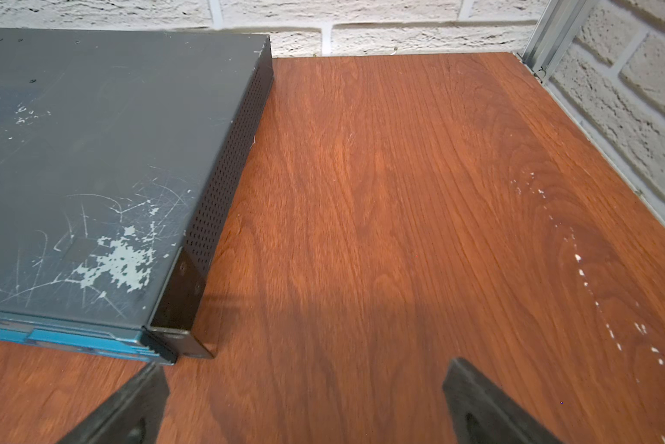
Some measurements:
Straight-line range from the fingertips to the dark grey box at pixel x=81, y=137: 23.0 cm.
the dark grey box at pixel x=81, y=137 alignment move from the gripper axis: Left 16.9 cm; up 3.9 cm.
